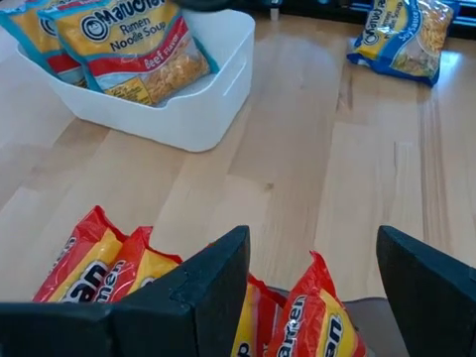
<question>In the wrist image, what vertical offset does the white bin near (195, 109) have from the end effector's pointing axis?</question>
<answer>Up by 1.9 cm</answer>
<question>How far forward must the end effector still travel before its fingertips draw even with the white bin near (195, 109)?</question>
<answer>18.7 cm</answer>
